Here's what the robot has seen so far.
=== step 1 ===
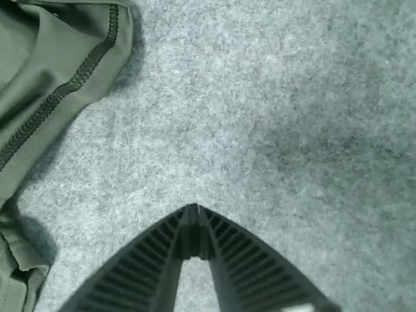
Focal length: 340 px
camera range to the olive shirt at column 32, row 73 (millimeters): 168
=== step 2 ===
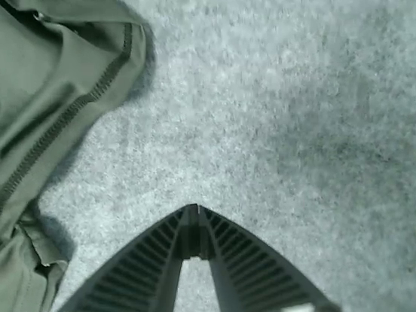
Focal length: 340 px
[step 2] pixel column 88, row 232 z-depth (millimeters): 223
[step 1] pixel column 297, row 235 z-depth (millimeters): 187
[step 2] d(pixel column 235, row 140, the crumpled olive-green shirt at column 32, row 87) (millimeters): 123
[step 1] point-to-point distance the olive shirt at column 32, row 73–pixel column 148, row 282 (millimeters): 127
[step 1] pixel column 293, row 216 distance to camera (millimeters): 187
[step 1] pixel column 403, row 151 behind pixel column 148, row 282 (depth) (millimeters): 88
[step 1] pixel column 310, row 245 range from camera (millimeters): 186
